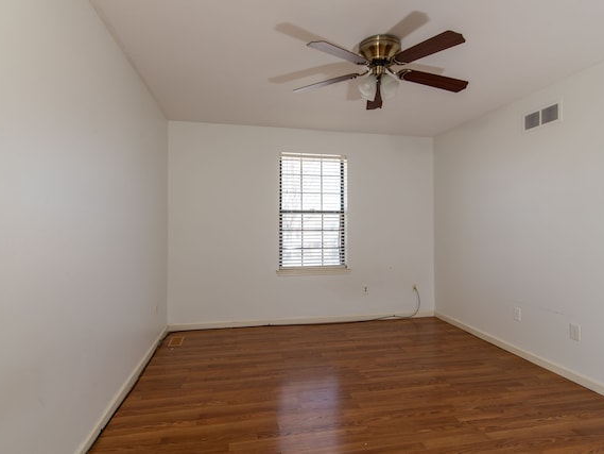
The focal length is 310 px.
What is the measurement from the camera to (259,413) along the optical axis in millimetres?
2018

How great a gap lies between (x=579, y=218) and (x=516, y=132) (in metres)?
1.02

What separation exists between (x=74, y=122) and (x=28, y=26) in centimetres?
43

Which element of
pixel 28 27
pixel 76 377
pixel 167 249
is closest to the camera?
pixel 28 27

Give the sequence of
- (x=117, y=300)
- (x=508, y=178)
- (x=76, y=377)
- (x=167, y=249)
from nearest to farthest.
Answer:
(x=76, y=377) < (x=117, y=300) < (x=508, y=178) < (x=167, y=249)

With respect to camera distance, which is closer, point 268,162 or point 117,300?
point 117,300

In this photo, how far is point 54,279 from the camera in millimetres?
1386

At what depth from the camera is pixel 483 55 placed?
2.17 metres

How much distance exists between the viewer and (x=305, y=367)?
2684 mm

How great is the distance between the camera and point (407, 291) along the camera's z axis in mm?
4133

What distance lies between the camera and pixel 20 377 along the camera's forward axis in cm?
118

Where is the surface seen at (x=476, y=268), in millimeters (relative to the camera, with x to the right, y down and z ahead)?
(1997, 474, 3455)

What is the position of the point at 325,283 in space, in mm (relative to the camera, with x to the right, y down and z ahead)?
(309, 725, 3948)

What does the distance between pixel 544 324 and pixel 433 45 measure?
253 cm

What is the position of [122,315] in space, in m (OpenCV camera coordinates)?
(-1.26, 0.62, 2.20)

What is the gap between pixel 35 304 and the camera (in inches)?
49.8

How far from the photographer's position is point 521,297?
287 cm

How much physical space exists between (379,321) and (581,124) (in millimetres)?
2858

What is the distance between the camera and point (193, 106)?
3.20 meters

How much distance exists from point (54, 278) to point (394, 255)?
3.61m

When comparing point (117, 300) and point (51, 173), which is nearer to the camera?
point (51, 173)

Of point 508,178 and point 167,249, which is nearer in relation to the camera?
point 508,178

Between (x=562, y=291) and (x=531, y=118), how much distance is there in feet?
5.11
